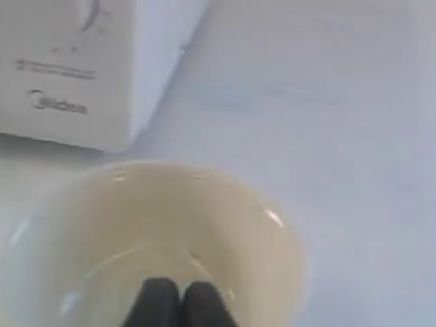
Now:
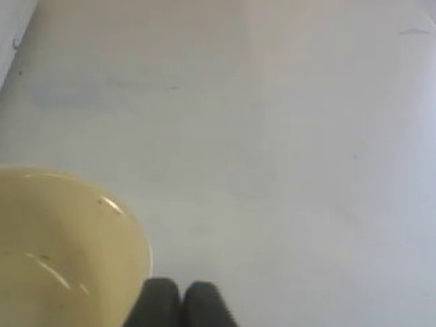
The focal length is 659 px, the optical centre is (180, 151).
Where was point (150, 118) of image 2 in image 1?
[308, 133]
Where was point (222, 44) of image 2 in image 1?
[387, 66]
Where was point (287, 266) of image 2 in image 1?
out of view
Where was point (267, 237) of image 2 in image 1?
[423, 274]
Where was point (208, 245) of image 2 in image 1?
[360, 272]
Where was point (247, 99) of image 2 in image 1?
[411, 127]
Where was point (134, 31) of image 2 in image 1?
[298, 43]
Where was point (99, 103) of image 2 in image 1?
[258, 112]
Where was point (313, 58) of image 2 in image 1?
out of view
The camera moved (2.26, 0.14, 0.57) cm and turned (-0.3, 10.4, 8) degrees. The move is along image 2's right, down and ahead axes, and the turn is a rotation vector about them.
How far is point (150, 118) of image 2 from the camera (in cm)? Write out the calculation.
In image 1: (308, 133)
Lens distortion: small
With the camera's turn undone = (308, 133) rotated by (0.3, -10.4, -8) degrees = (183, 121)
Parallax in x = 183 - 150 = 33 px
Pixels from centre = 183 - 180 = 3 px
Depth = (focal length * move right - pixels from centre * move ahead) / parallax = (659 * 2.26 - 3 * 0.57) / 33 = (1489.34 - 1.71) / 33 = 1487.63 / 33 = 45.1 cm
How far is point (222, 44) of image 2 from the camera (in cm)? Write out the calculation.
In image 1: (387, 66)
Lens distortion: small
With the camera's turn undone = (387, 66) rotated by (0.3, -10.4, -8) degrees = (248, 47)
Parallax in x = 248 - 222 = 26 px
Pixels from centre = 248 - 180 = 68 px
Depth = (focal length * move right - pixels from centre * move ahead) / parallax = (659 * 2.26 - 68 * 0.57) / 26 = (1489.34 - 38.76) / 26 = 1450.58 / 26 = 55.8 cm
